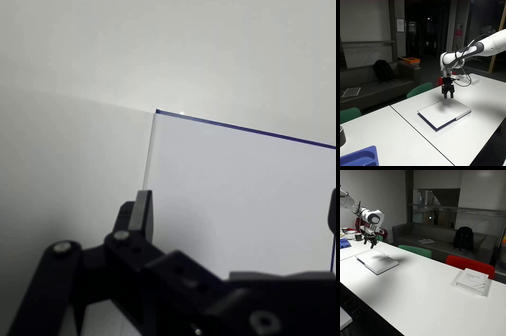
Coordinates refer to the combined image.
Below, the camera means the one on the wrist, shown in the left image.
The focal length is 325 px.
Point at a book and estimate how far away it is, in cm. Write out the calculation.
Pixel: (248, 169)
Opposite edges: (228, 272), (254, 129)
Size in pixels = √((254 − 228)² + (272 − 129)²) = 145 px
Physical size ≈ 15.4 cm
Distance from the camera = focal length × physical size / size in pixels = 325 × 15.4 / 145 = 34.5 cm
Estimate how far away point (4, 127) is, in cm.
28.2
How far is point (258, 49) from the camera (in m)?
0.358
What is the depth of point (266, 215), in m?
0.352
